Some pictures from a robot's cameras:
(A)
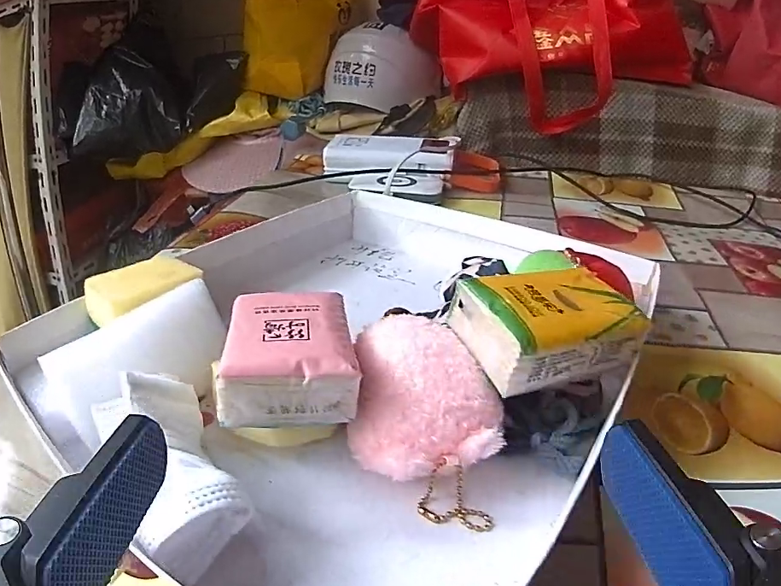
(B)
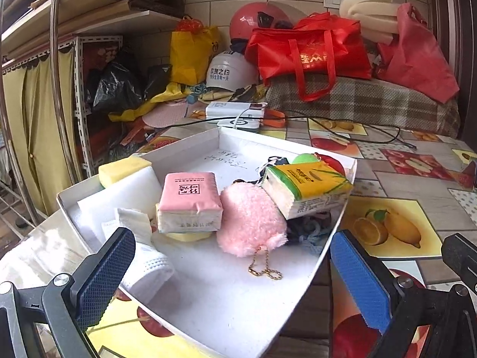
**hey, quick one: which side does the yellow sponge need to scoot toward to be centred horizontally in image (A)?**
right

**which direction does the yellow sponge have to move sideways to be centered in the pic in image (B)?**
right

